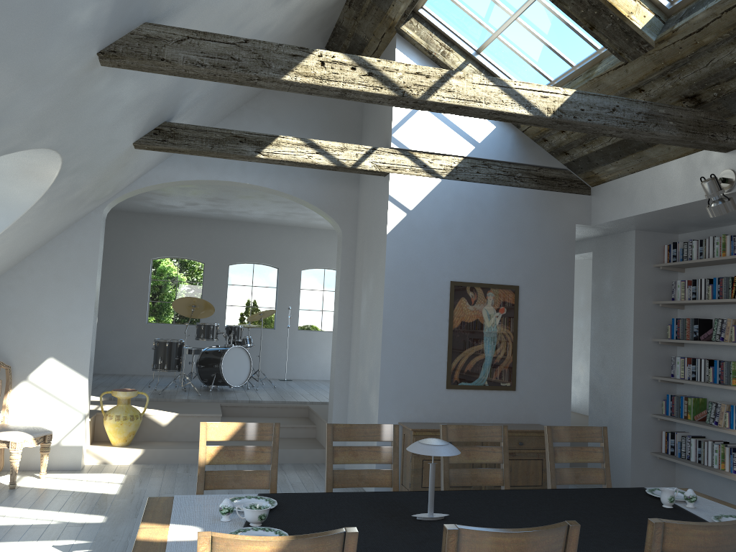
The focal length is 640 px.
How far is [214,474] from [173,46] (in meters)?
2.52

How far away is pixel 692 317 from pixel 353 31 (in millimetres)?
4641

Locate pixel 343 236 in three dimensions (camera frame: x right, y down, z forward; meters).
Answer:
(-0.28, -0.45, 7.31)

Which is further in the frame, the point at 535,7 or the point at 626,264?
the point at 626,264

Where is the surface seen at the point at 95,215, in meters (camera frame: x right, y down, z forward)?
(-2.84, -0.63, 6.66)

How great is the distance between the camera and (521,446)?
235 inches

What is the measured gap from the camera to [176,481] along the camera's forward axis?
6200mm

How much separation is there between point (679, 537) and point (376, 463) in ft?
6.73

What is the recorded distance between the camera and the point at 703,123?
4718mm

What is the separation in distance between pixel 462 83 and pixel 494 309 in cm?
272

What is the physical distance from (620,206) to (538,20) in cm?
197

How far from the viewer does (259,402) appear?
343 inches

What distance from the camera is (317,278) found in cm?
1255

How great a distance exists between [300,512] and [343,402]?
428cm

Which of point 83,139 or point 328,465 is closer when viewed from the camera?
point 328,465

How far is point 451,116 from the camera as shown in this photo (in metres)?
6.36

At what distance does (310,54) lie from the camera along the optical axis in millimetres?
3999

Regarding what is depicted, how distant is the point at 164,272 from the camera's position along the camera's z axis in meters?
11.8

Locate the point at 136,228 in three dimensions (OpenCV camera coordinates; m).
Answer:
(-4.23, -0.87, 11.66)

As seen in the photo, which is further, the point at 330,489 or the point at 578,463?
the point at 578,463

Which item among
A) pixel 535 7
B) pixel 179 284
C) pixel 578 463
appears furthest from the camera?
pixel 179 284

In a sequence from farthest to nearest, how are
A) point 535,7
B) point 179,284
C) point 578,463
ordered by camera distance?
1. point 179,284
2. point 578,463
3. point 535,7

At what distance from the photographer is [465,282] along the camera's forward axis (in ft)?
20.6
